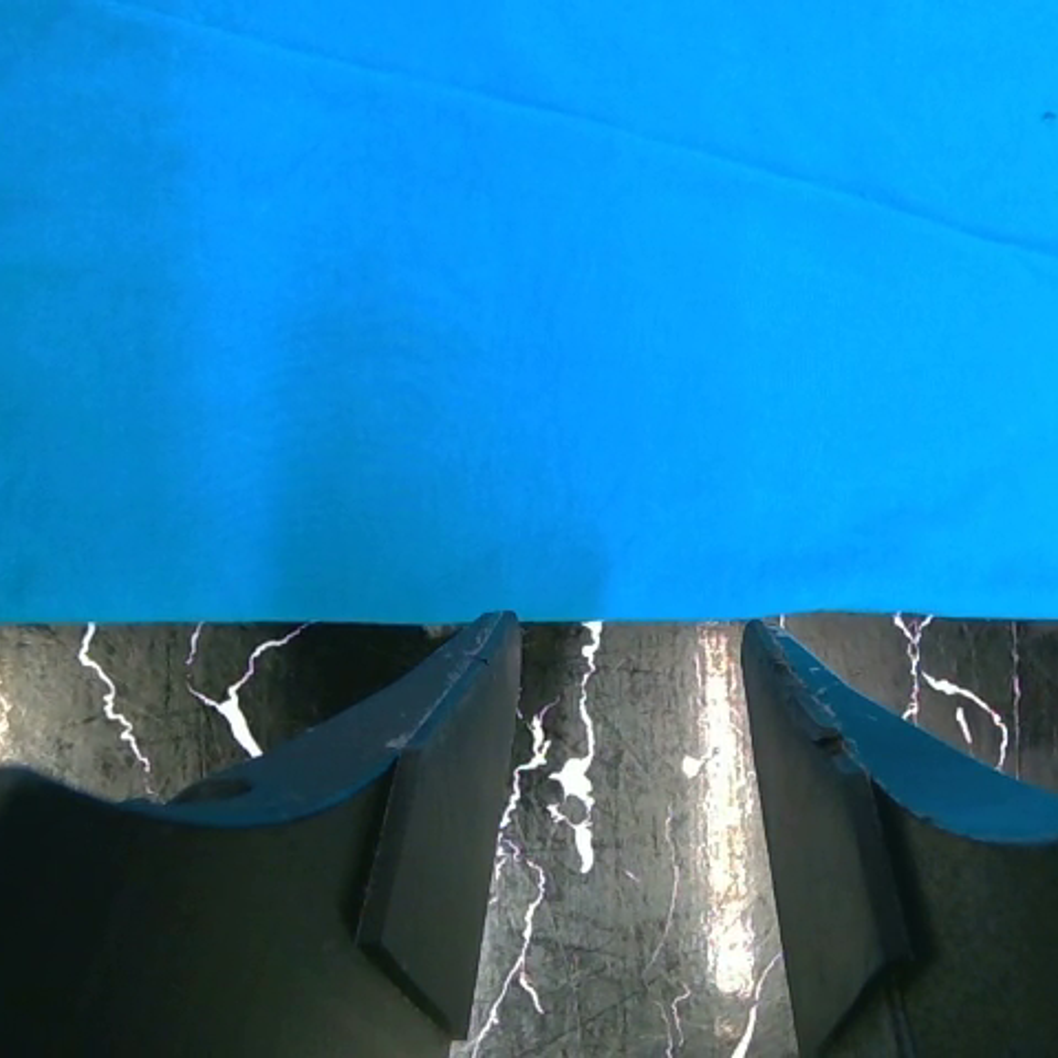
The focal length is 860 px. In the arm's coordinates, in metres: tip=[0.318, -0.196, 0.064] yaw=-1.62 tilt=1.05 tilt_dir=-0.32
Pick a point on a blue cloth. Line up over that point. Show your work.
Blue cloth: at (353, 309)
Going straight down, the gripper lands at: (531, 646)
Offset right in the picture ≈ -0.044 m
Offset up in the picture ≈ 0.071 m
Picture right, in the arm's axes = (cos(yaw), sin(yaw)) = (cos(-1.62), sin(-1.62)) = (-0.049, -0.999)
Picture up, in the arm's axes = (-sin(yaw), cos(yaw)) = (0.999, -0.049)
Move = offset right × picture right + offset up × picture up = -0.044 × (-0.049, -0.999) + 0.071 × (0.999, -0.049) = (0.073, 0.040) m
New position = tip + move = (0.318, -0.196) + (0.073, 0.040) = (0.391, -0.156) m
Distance to move = √(0.073² + 0.040²) = 0.083 m
Lined up already (within 0.02 m)? 0.083 ≥ 0.02, so no
